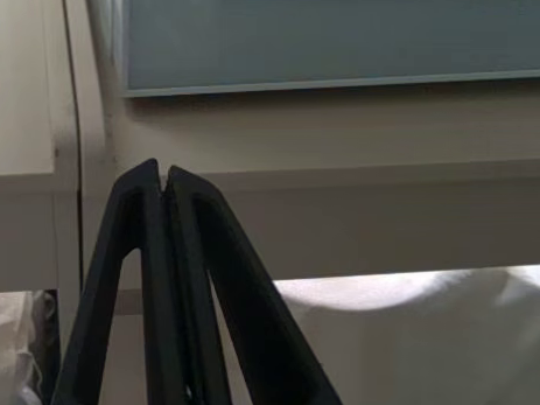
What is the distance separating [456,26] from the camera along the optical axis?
54.2cm

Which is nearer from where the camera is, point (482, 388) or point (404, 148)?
point (404, 148)

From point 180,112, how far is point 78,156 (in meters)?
0.095

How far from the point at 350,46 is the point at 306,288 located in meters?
0.304

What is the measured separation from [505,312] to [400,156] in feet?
1.223

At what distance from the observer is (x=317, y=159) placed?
0.494m

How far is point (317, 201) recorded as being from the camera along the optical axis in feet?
1.652

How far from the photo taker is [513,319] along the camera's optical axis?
823mm

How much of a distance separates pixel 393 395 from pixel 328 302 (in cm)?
14.7

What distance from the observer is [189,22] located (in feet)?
1.579

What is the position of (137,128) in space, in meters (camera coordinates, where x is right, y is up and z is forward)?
(-0.087, 0.048, 0.495)

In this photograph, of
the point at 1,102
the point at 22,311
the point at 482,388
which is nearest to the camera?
the point at 1,102

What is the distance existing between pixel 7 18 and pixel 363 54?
11.23 inches

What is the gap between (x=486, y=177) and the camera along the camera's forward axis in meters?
0.528

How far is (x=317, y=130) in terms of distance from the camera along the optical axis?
0.520 m

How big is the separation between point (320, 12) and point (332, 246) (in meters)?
0.153

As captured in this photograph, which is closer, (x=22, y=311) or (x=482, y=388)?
(x=22, y=311)

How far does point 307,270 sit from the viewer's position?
0.544m

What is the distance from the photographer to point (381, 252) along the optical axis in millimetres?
549

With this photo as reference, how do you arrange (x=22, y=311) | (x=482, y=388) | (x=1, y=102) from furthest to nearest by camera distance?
1. (x=482, y=388)
2. (x=22, y=311)
3. (x=1, y=102)

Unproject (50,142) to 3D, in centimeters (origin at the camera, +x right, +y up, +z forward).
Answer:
(-13.7, 3.7, 46.3)

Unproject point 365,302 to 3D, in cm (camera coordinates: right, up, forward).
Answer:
(8.7, -9.7, 77.0)
